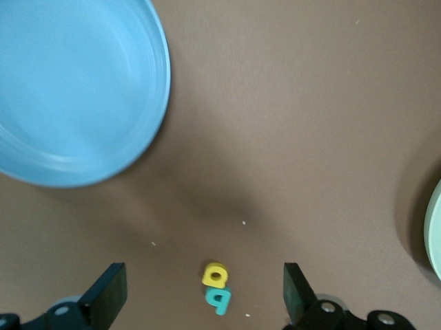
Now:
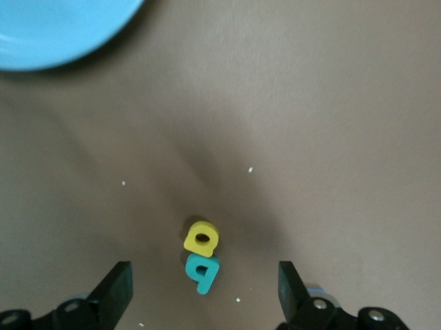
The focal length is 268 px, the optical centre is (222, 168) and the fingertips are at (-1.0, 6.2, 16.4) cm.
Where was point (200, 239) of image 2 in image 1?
[214, 276]
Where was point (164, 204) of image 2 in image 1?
[185, 254]
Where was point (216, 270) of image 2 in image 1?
[229, 297]
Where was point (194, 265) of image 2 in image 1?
[212, 295]
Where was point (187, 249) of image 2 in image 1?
[205, 284]
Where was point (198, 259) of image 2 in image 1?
[214, 290]
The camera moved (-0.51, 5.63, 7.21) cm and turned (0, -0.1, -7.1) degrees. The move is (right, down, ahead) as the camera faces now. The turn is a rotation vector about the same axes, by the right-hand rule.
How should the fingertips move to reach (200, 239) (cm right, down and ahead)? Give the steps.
In image 1: (214, 276)
Lens distortion: small
Without the rotation = (214, 276) rotated by (0, 0.1, 7.1) degrees = (201, 274)
Shift in y = 274 - 239 = 35 px
Pixels from centre = 274 - 168 = 106 px
Depth = (focal length · move down - pixels from centre · move ahead) / shift = (268 · 5.63 - 106 · 7.21) / 35 = (1508.84 - 764.26) / 35 = 744.58 / 35 = 21.3 cm
Right of the camera = (x - centre x) · depth / focal length = (200 - 222) · 21.3 / 268 = -1.7 cm
Down from the camera = (y - centre y) · depth / focal length = (239 - 168) · 21.3 / 268 = 5.6 cm
Offset = (right, down, depth) - fingertips = (-1.7, 5.6, 21.3) - (-1.0, 6.2, 16.4) = (-0.7, -0.6, 4.9) cm
Would closing now pinch that exact spot? no
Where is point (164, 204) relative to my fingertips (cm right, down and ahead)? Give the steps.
In image 1: (185, 254)
Lens distortion: small
Without the rotation = (185, 254) rotated by (0, 0.1, 7.1) degrees = (175, 249)
Shift in y = 249 - 204 = 45 px
Pixels from centre = 249 - 168 = 81 px
Depth = (focal length · move down - pixels from centre · move ahead) / shift = (268 · 5.63 - 81 · 7.21) / 45 = (1508.84 - 584.01) / 45 = 924.83 / 45 = 20.6 cm
Right of the camera = (x - centre x) · depth / focal length = (164 - 222) · 20.6 / 268 = -4.5 cm
Down from the camera = (y - centre y) · depth / focal length = (204 - 168) · 20.6 / 268 = 2.8 cm
Offset = (right, down, depth) - fingertips = (-4.5, 2.8, 20.6) - (-1.0, 6.2, 16.4) = (-3.5, -3.4, 4.2) cm
Would closing now pinch that exact spot? no
